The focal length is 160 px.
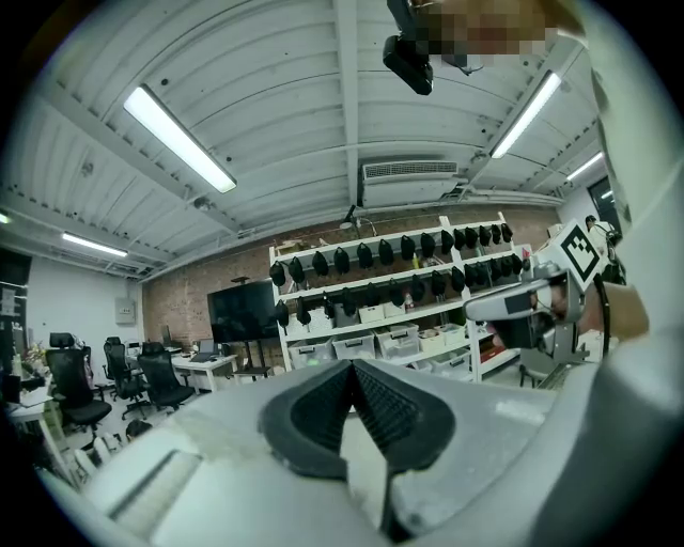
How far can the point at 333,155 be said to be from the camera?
1.552 meters

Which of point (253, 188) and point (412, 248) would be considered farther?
point (253, 188)

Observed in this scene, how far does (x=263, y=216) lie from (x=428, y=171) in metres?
2.484

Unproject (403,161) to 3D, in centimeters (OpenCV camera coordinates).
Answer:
(64.9, -127.8, 151.1)

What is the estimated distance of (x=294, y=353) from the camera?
1.526m

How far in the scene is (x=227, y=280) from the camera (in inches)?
91.80

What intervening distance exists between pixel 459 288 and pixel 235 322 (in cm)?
259.2

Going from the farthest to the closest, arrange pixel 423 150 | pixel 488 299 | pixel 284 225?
pixel 284 225 > pixel 423 150 > pixel 488 299

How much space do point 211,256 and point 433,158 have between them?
3851 millimetres

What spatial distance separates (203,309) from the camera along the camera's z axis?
7.560 feet

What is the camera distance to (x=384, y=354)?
4.830ft

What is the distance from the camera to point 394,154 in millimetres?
1609

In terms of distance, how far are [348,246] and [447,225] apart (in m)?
1.093

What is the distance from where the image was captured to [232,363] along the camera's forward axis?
196.4 cm

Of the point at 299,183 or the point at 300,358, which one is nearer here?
the point at 300,358

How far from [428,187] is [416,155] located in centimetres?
43.8

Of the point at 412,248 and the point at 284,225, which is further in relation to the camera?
the point at 284,225

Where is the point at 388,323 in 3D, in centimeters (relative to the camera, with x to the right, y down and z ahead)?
(41.3, 44.1, 146.8)

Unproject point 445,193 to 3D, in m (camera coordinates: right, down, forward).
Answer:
(1.556, -1.291, 2.111)

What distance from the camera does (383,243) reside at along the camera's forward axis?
1.504 meters

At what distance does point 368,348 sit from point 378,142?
2004 millimetres

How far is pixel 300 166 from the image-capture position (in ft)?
5.297

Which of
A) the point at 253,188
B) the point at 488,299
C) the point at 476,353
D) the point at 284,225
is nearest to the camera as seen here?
the point at 488,299
